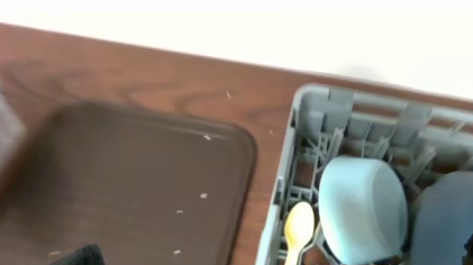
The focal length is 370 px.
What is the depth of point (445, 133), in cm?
46.2
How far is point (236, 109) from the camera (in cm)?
54.5
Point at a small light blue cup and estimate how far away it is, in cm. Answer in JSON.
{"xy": [362, 197], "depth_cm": 34.9}
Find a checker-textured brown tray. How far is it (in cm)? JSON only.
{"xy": [129, 183], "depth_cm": 47.5}
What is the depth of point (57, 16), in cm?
58.8
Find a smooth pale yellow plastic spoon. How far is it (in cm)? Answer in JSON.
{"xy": [299, 226], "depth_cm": 42.1}
